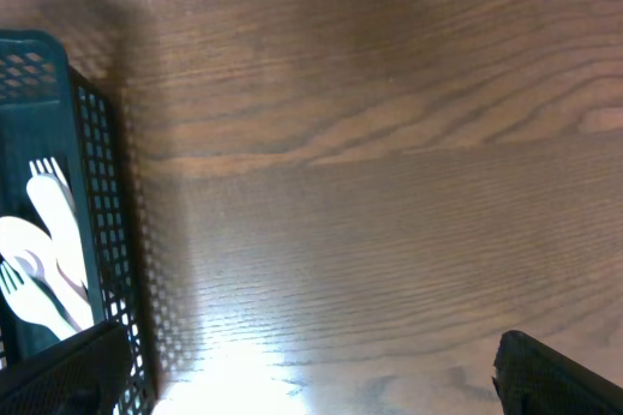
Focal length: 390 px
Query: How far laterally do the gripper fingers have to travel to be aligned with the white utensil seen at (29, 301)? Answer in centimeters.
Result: Around 20.8 centimeters to the left.
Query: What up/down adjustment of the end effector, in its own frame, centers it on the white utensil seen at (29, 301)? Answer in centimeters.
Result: Shift 10.6 centimeters down.
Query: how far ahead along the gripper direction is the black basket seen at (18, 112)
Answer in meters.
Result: About 0.238 meters, forward only.
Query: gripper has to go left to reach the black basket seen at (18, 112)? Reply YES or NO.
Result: YES
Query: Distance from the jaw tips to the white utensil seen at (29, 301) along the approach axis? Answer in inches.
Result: Roughly 6.3 inches ahead of the tips.
